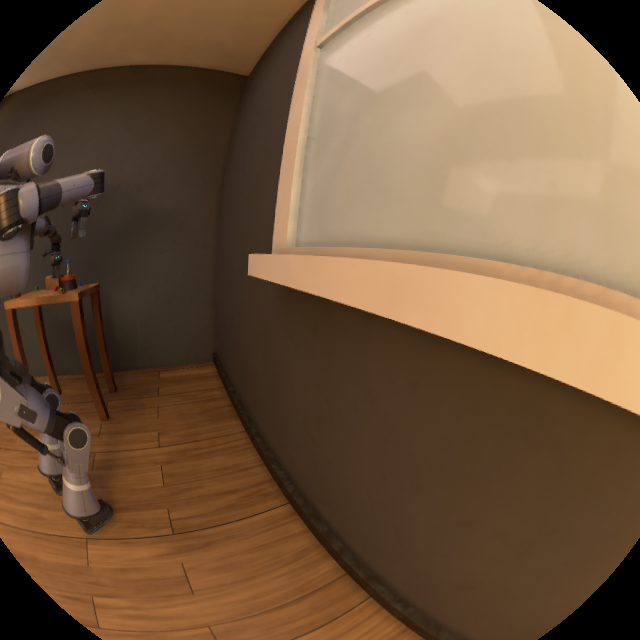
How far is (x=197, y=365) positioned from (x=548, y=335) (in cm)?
214.6

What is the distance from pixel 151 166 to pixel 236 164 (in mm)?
779

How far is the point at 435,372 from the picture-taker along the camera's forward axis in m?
0.308

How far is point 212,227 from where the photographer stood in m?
1.646

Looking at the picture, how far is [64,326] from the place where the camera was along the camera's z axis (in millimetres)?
1059

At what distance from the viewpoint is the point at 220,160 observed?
1492mm

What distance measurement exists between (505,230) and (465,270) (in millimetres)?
72

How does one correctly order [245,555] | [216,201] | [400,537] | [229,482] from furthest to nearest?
[216,201]
[229,482]
[245,555]
[400,537]

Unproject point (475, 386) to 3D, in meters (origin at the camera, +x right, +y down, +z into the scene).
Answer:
(0.207, 0.089, 0.254)

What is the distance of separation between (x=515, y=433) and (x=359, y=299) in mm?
276

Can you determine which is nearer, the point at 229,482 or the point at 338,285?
the point at 338,285

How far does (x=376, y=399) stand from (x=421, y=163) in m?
0.405

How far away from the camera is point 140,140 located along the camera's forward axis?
1.045 meters

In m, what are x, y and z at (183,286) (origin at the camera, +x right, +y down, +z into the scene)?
(-1.095, -0.269, 1.639)

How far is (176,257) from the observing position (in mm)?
1546

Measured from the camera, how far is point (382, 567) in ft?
1.225

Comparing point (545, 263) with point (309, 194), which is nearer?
point (545, 263)

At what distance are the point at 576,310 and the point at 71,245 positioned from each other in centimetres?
232.2

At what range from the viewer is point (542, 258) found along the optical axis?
15.7 cm

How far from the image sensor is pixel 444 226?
0.254m

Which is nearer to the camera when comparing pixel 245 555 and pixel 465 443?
pixel 465 443

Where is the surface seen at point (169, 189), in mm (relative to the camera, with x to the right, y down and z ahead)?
(-1168, -1013, 1347)

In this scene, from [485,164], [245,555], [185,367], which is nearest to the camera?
[485,164]
